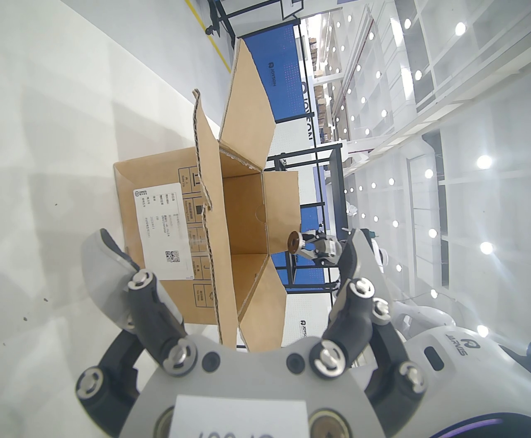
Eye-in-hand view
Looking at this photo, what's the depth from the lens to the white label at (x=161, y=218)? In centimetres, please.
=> 26.5
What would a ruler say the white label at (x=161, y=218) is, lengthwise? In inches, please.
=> 5.1
